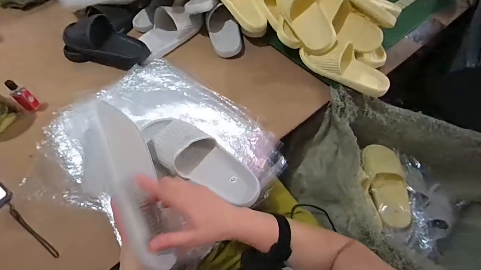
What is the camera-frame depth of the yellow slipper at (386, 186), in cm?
78.3
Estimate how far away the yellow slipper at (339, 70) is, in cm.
69.5
